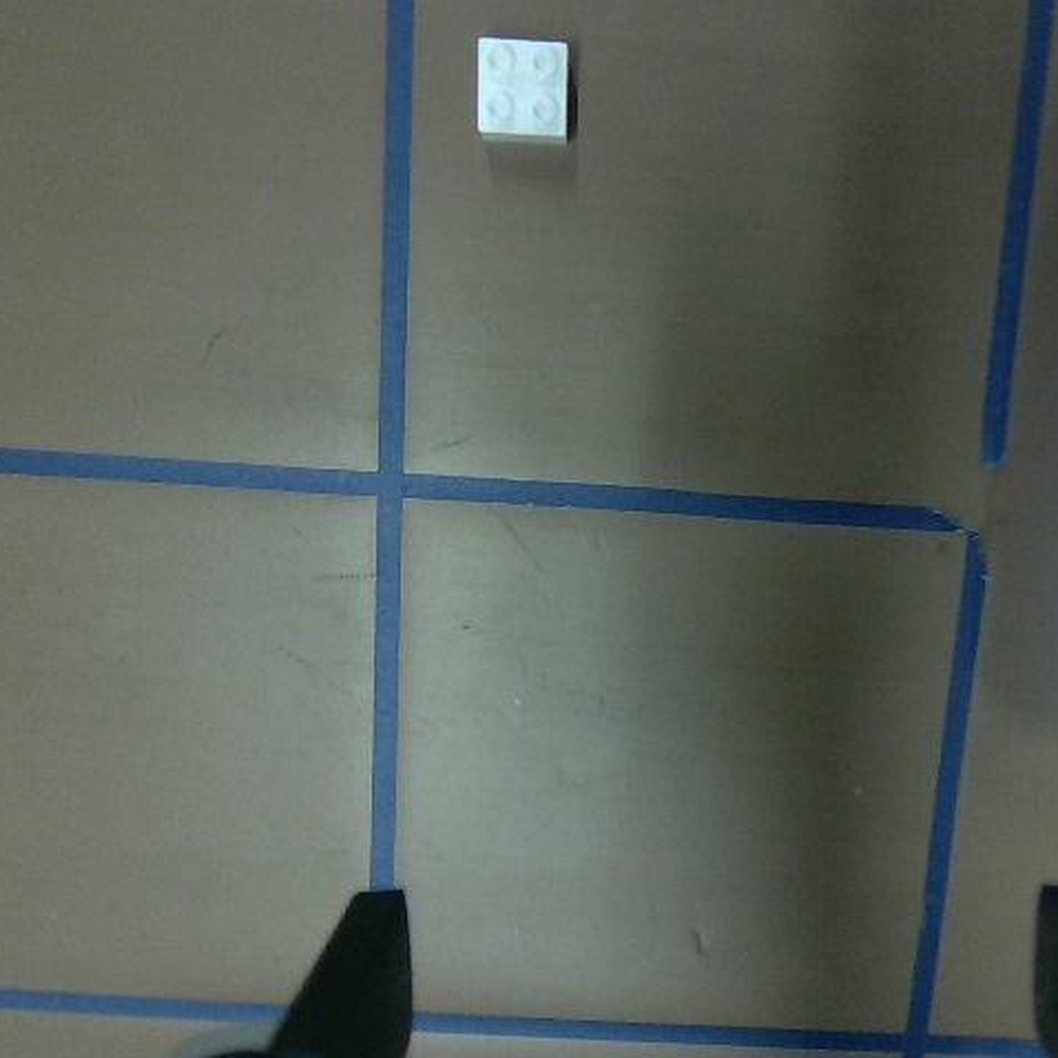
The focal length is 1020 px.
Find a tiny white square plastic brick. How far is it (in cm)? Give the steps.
Pixel: (521, 71)
Opposite edges: (523, 40), (523, 140)
Span in pixels = 140 − 40 = 100 px
Real span ≈ 3.5 cm
Distance from the camera = focal length × real span ÷ span in pixels = 1020 × 3.5 ÷ 100 = 35.7 cm
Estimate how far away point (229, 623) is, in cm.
42.3
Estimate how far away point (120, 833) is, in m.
0.44
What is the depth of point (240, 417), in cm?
40.7
